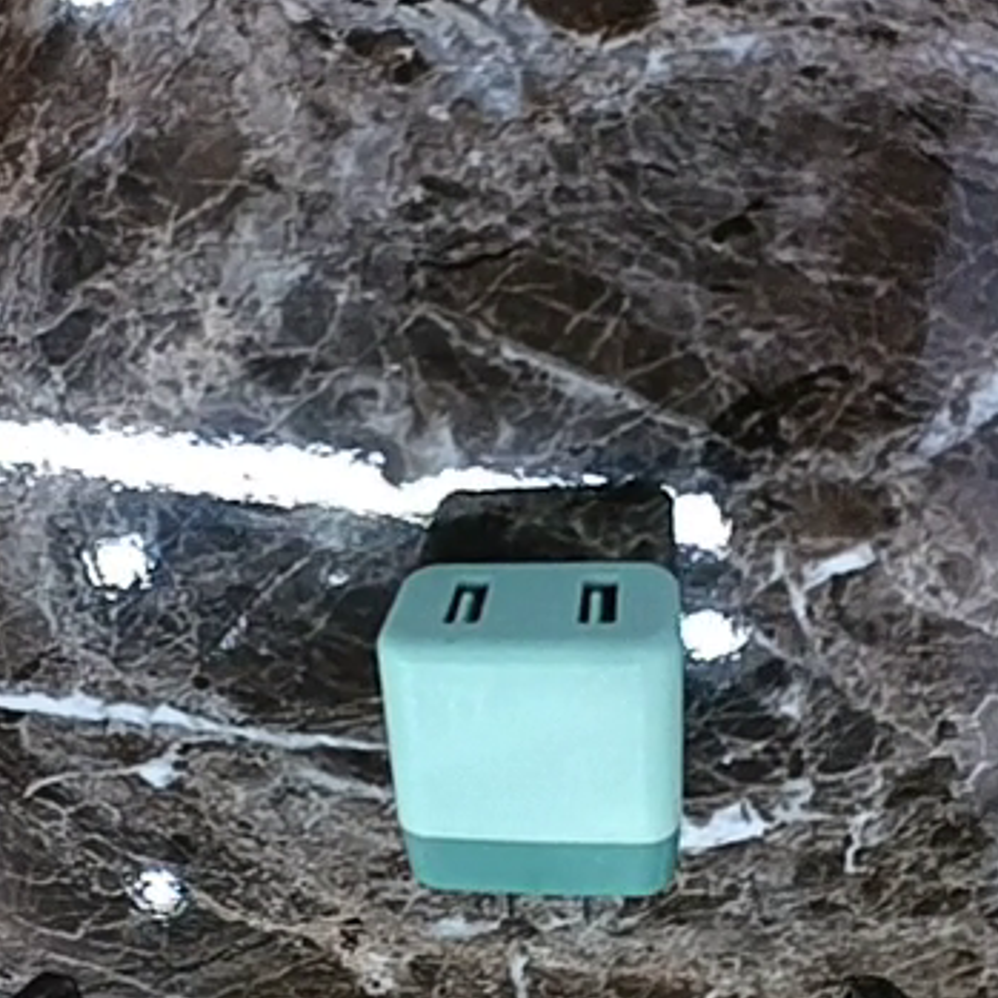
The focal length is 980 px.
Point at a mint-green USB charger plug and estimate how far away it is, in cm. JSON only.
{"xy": [530, 676], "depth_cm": 12.3}
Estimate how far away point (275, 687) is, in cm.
16.4
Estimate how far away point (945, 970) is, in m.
0.172
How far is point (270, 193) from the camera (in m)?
0.125
